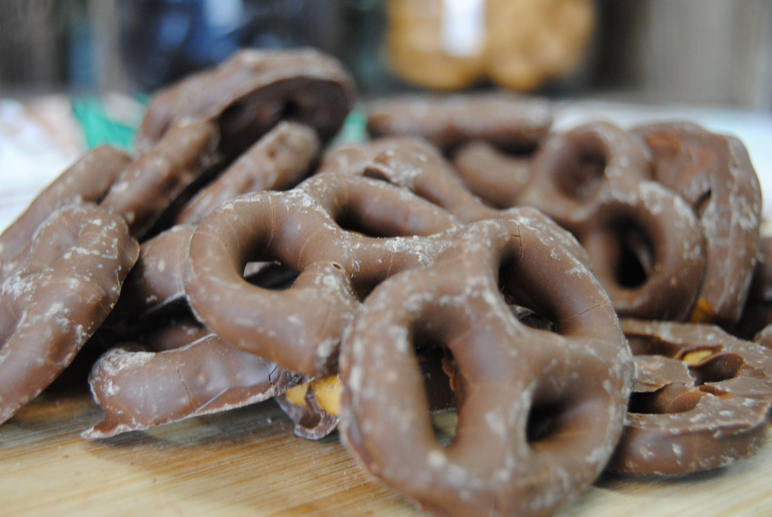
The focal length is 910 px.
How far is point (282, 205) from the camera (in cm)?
14.8
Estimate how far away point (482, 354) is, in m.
0.130
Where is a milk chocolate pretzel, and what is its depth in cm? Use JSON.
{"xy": [310, 253], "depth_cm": 14.5}
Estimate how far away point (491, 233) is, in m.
0.139
